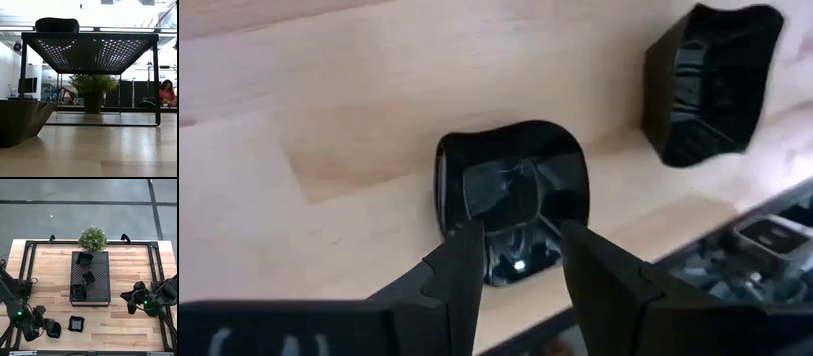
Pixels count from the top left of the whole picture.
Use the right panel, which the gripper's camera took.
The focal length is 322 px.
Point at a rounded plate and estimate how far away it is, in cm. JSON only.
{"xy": [511, 193], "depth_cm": 15.1}
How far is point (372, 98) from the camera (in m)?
0.137
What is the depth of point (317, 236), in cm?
14.6
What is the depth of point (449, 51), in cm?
14.5
